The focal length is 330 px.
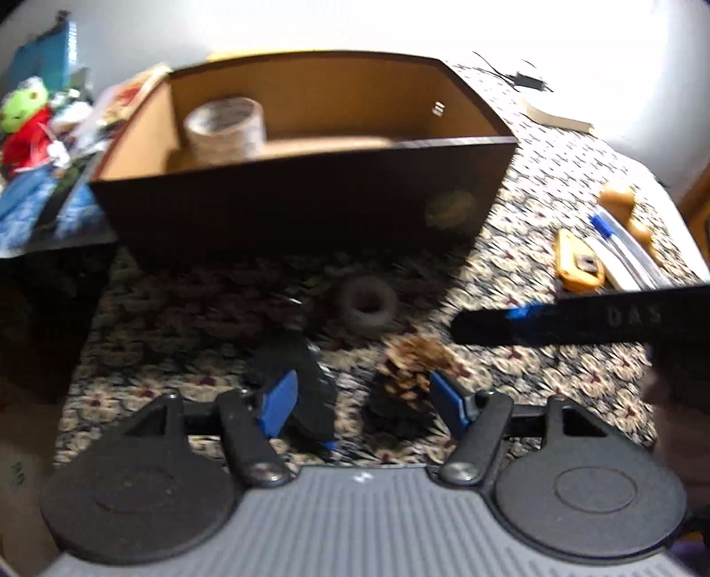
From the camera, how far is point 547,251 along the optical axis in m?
0.301

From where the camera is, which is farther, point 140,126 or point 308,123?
point 308,123

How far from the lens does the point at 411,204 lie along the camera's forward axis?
9.11 inches

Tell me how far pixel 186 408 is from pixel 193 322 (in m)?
0.181

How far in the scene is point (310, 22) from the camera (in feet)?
1.621

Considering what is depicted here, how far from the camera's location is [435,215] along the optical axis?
0.246 m

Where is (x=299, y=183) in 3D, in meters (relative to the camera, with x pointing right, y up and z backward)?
(-0.041, 0.068, -0.195)

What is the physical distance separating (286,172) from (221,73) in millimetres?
220

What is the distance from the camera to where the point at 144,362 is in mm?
220

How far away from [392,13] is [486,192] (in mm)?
550

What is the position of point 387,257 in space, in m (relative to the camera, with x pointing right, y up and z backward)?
(0.020, 0.031, -0.286)

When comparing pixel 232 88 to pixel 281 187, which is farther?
pixel 232 88

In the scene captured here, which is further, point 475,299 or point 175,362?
point 475,299

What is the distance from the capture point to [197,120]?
287 mm

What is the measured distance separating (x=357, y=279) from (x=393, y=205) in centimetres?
7.2

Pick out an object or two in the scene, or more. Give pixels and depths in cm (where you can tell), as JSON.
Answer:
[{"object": "dark ring", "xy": [368, 304]}, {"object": "pine cone", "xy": [412, 368]}, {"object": "green frog toy", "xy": [22, 111]}, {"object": "dark cardboard box", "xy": [289, 208], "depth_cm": 21.8}]

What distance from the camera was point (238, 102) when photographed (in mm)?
301

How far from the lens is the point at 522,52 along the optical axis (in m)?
0.539
